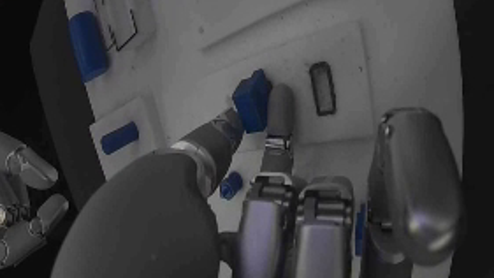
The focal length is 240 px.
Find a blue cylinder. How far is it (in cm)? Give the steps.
Location: (90, 57)
Endpoints: (79, 14), (96, 75)
Span in the image = √((96 - 79)² + (75 - 14)²) = 63 px
Physical span ≈ 5.9 cm
Depth = focal length × physical span / span in the image = 240 × 5.9 / 63 = 22.5 cm
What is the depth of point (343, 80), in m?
0.116
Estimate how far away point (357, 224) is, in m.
0.124
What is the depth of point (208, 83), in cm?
16.7
